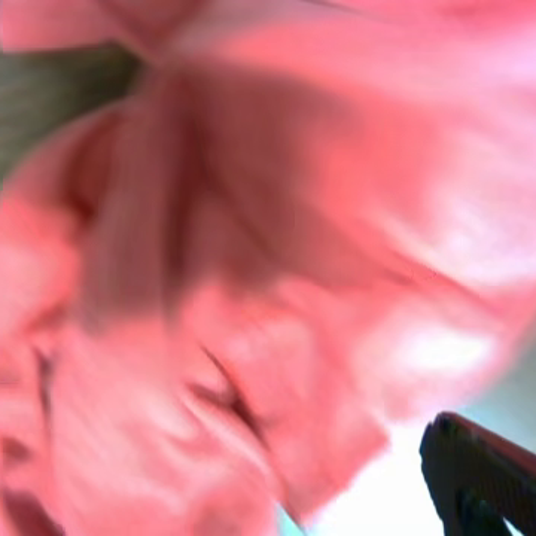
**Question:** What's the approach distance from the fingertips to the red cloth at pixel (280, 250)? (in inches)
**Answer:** around 5.2 inches

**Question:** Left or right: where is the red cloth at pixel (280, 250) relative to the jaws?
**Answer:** right

